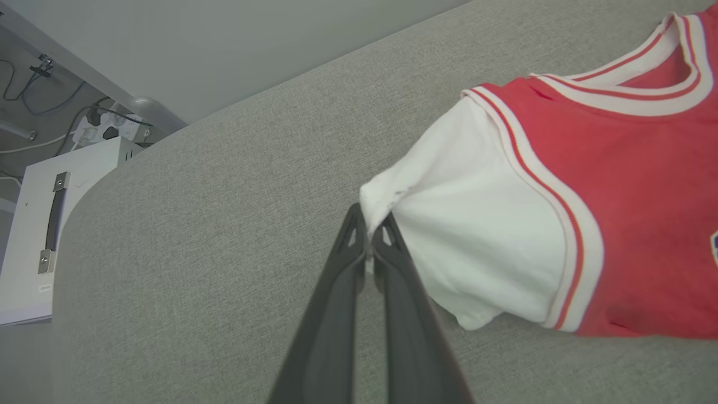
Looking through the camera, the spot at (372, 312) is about 18 cm away.
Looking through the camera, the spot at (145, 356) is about 19 cm away.
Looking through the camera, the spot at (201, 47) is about 41 cm away.
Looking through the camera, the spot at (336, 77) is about 26 cm away.
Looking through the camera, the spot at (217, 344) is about 19 cm away.
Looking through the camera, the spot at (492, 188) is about 13 cm away.
